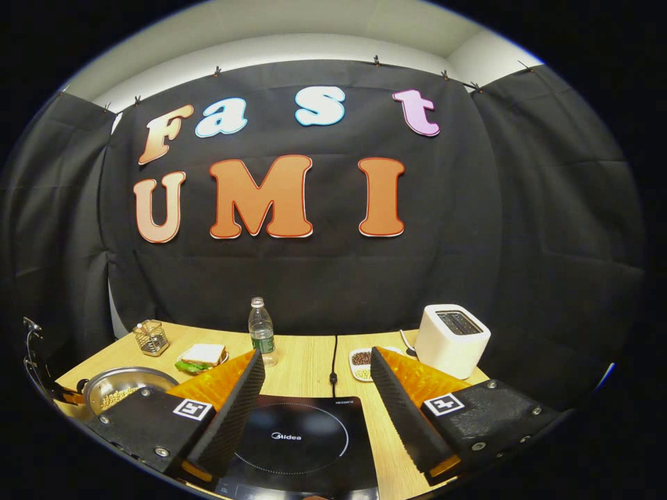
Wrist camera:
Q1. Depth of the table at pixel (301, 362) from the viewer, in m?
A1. ~0.533 m

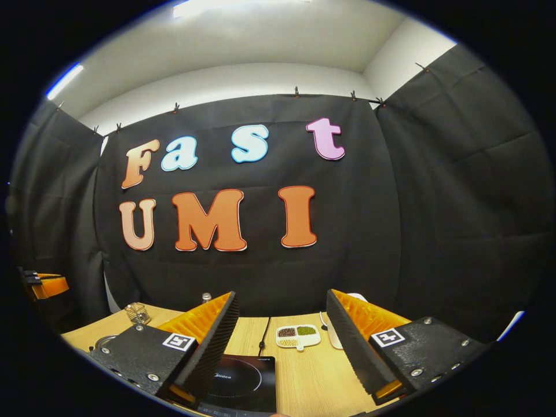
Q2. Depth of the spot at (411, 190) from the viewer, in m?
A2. ~0.766 m

